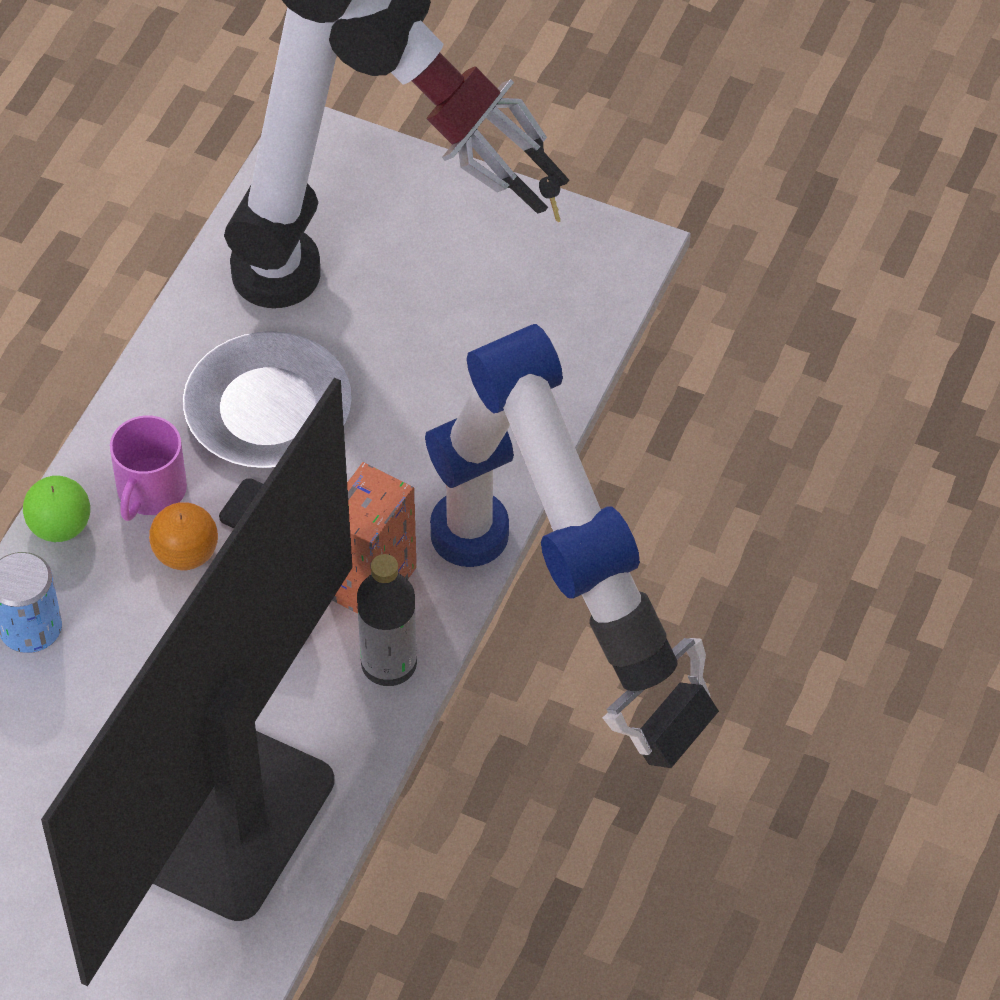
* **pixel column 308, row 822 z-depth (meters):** 3.50
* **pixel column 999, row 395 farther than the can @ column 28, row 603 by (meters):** 1.38
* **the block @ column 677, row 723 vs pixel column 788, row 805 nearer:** block @ column 677, row 723
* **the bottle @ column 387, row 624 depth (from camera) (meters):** 3.50
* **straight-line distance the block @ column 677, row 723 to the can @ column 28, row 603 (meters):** 0.78
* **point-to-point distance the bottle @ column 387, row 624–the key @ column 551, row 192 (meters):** 0.54
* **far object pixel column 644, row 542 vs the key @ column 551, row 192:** pixel column 644, row 542
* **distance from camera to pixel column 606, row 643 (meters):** 3.25
